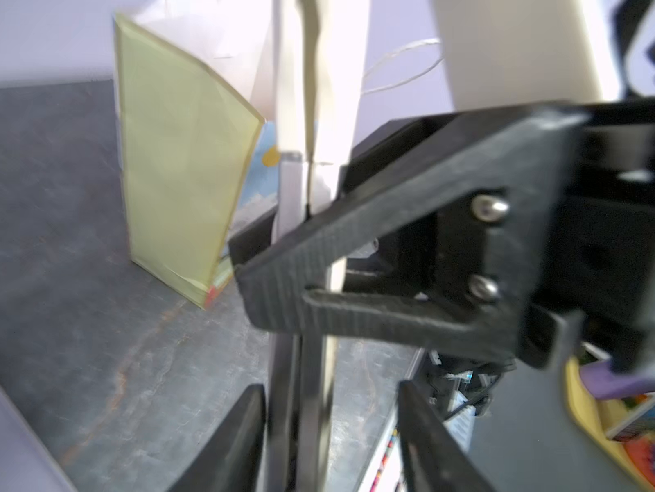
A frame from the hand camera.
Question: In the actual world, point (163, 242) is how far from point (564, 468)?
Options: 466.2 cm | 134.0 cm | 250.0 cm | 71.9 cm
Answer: 71.9 cm

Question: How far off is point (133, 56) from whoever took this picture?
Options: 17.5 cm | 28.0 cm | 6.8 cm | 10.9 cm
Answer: 17.5 cm

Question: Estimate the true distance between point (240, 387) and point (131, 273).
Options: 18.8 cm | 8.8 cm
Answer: 18.8 cm

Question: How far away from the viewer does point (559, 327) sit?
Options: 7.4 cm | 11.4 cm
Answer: 7.4 cm

